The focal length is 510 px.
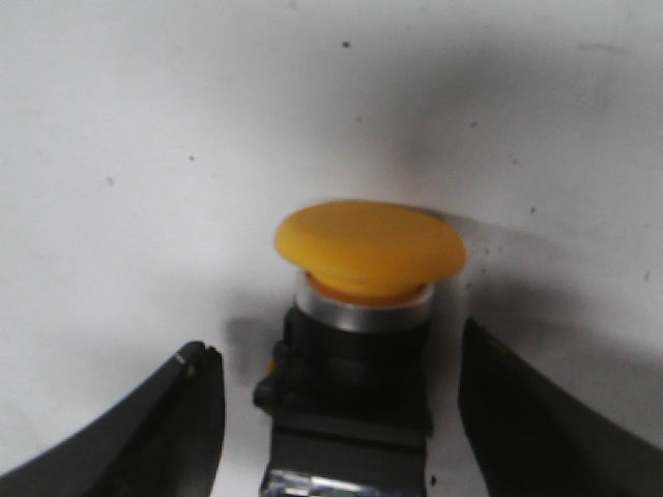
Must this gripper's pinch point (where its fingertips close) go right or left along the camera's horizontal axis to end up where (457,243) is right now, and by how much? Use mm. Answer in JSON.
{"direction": "right", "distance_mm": 25}

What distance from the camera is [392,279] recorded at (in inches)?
3.82

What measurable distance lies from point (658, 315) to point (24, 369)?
0.16 m

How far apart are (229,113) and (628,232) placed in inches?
3.69

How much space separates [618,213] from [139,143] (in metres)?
0.11

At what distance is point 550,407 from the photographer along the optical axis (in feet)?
0.27

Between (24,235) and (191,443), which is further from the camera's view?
(24,235)

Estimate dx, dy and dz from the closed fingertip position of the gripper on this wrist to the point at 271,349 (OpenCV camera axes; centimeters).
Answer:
(-1.7, -0.3, 1.5)

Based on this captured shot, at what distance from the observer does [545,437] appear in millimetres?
76

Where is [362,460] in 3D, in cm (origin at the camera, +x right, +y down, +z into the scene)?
(0.7, 4.6, 10.6)

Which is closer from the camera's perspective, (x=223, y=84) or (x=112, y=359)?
(x=223, y=84)

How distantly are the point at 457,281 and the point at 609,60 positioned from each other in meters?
0.06

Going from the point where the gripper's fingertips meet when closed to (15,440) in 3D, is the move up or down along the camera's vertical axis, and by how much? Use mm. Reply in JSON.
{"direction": "down", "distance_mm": 27}

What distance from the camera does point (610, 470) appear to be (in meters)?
0.07

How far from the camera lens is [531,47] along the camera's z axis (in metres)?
0.11

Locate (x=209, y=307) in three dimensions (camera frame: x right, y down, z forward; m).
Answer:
(-0.030, 0.018, 0.131)

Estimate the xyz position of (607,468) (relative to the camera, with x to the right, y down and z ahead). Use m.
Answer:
(0.036, 0.030, 0.066)

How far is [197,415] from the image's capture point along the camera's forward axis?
0.333 ft

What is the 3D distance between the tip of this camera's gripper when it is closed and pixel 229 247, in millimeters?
41

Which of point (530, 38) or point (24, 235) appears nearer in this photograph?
point (530, 38)

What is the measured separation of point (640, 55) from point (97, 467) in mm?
122

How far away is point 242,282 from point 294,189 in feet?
0.09

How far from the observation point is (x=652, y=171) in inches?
4.35

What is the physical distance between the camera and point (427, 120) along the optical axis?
0.374 feet

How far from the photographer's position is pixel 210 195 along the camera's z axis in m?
0.12
